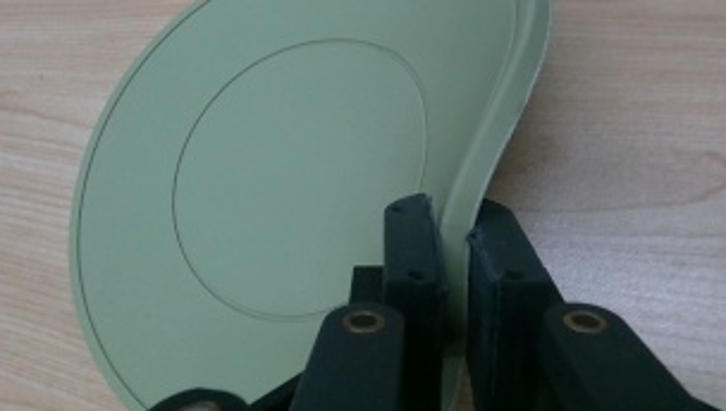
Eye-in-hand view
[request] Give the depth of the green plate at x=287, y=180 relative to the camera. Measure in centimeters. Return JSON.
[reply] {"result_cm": 14.7}
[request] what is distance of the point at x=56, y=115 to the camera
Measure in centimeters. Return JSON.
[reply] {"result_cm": 19.5}
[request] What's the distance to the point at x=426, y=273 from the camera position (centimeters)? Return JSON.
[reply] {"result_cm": 7.8}
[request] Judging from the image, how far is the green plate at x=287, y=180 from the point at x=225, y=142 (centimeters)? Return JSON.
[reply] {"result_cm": 3.0}
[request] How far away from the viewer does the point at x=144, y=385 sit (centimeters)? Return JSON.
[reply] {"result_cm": 13.3}
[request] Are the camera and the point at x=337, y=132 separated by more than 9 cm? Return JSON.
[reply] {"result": true}
